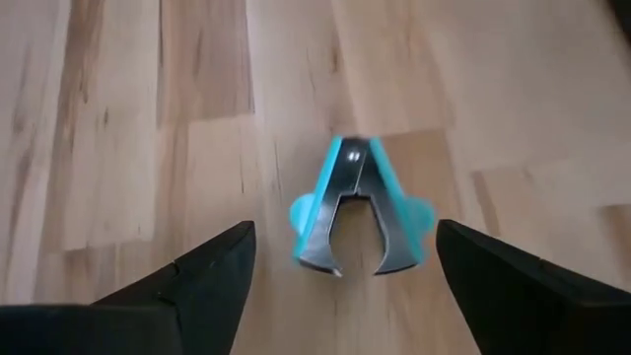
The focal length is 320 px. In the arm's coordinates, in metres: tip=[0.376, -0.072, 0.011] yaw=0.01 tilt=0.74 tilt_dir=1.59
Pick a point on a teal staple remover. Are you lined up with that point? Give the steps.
Teal staple remover: pixel (371, 183)
Spot straight below the gripper: (348, 242)
Gap right in the image ≈ 0.007 m
Gap up in the image ≈ 0.019 m
Image right, in the arm's axes = (cos(yaw), sin(yaw)) = (cos(0.01), sin(0.01)) = (1.000, 0.010)
Image up, in the arm's axes = (-sin(yaw), cos(yaw)) = (-0.010, 1.000)
Move = gap right × image right + gap up × image up = 0.007 × (1.000, 0.010) + 0.019 × (-0.010, 1.000) = (0.007, 0.019) m
Target = tip + move = (0.376, -0.072) + (0.007, 0.019) = (0.383, -0.053) m
Length of the move = √(0.007² + 0.019²) = 0.02025 m
Lined up (within 0.02 m)? 0.02025 ≥ 0.02, so no
